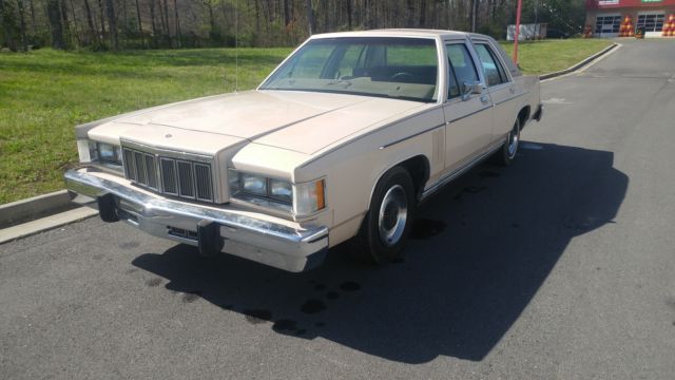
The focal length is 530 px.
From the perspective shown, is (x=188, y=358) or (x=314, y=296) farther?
(x=314, y=296)

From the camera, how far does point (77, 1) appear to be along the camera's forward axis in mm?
35750

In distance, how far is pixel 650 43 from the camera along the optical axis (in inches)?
1459

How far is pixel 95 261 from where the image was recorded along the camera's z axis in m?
4.12

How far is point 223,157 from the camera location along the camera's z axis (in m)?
3.15

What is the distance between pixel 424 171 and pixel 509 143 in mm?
2918

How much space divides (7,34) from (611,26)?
2133 inches

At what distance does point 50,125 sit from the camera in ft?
23.9

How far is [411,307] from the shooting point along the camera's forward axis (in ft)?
11.4

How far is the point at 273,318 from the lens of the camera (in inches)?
132

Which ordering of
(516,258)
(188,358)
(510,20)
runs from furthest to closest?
(510,20), (516,258), (188,358)

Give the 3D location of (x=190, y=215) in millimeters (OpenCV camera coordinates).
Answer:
(-879, 154, 3195)

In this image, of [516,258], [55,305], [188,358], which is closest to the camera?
[188,358]

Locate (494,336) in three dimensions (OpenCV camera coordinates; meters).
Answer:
(0.92, 0.86, 3.16)

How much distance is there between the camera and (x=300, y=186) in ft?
9.74

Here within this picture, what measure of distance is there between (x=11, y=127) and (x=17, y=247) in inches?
132

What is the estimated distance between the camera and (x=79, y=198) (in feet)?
12.9

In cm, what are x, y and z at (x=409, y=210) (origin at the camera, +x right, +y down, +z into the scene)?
(56, 16, 412)

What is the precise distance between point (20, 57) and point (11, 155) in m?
11.7

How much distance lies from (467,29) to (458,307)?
129 ft

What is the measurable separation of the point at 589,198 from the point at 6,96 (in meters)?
8.99

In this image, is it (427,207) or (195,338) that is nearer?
(195,338)

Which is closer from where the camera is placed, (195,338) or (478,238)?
(195,338)
